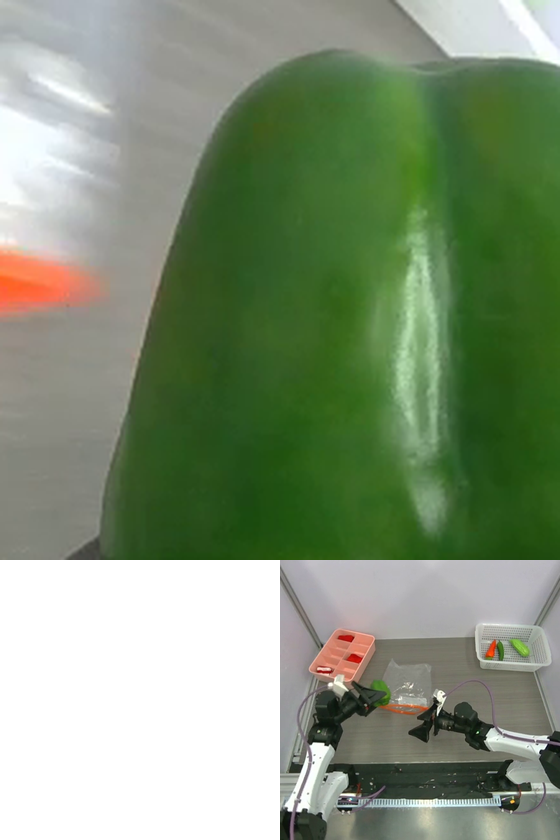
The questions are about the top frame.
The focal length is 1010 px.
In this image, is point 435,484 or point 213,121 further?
point 213,121

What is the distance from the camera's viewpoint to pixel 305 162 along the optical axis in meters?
0.101

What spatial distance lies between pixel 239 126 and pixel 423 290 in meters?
0.026

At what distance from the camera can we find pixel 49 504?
1.350 feet

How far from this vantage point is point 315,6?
63.5cm

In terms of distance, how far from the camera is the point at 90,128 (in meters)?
0.453

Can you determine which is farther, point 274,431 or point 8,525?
point 8,525

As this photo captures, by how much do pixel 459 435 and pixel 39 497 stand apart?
0.338m

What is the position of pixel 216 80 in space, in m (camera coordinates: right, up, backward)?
(-0.030, 0.101, -0.539)

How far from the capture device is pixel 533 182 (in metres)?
0.101

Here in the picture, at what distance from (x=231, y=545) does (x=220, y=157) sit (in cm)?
4.0

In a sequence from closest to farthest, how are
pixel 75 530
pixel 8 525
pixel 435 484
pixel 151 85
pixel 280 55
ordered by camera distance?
pixel 435 484
pixel 8 525
pixel 75 530
pixel 151 85
pixel 280 55

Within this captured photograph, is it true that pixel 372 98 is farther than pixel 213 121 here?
No

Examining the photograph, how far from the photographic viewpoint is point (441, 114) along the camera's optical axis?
10.6cm

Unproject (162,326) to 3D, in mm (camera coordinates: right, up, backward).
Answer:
(-12, -5, -107)

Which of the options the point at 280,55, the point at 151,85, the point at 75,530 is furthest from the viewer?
the point at 280,55

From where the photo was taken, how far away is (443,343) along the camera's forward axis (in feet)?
0.325

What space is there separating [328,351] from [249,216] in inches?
0.63

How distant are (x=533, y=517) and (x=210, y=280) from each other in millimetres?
40

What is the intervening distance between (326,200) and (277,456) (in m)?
0.025

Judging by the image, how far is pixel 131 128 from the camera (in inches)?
18.77

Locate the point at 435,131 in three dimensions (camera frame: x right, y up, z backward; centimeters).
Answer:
(1.6, 1.5, -10.5)

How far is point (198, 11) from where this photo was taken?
53.0 centimetres
